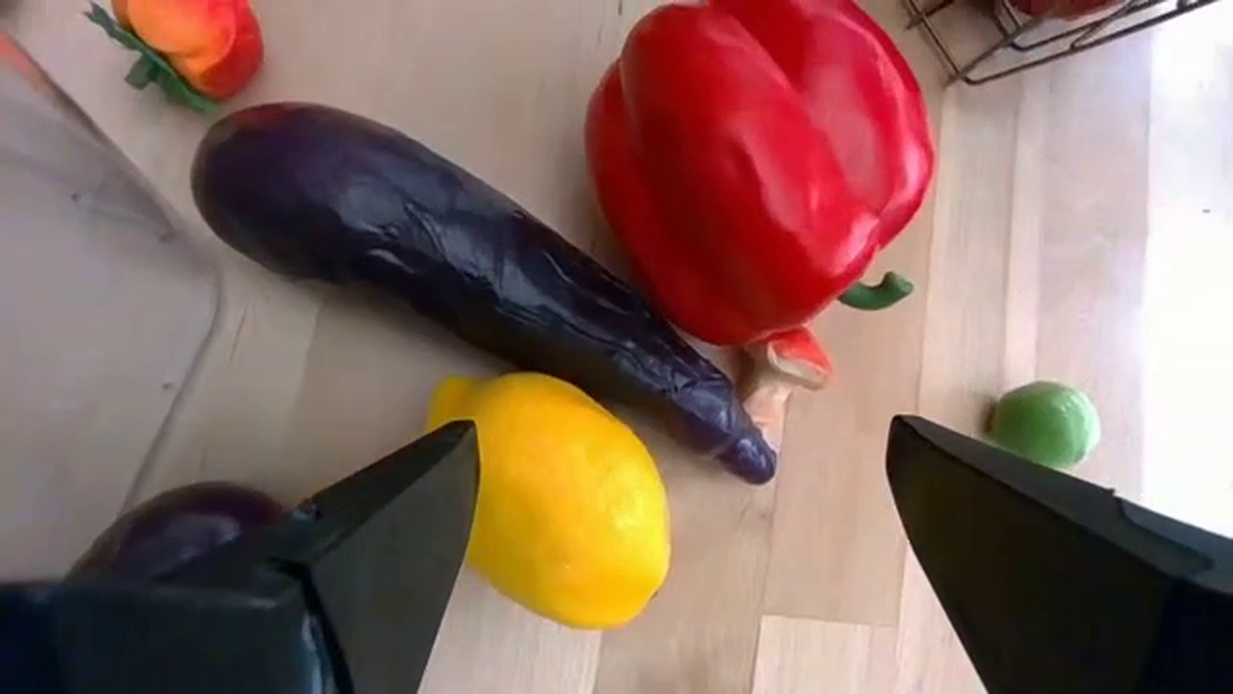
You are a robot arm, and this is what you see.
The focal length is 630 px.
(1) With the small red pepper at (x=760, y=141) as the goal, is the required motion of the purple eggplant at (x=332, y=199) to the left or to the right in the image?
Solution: Right
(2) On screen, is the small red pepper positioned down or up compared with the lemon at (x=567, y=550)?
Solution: Up
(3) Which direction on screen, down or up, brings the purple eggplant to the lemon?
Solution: Down
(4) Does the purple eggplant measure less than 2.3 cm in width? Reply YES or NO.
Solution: NO
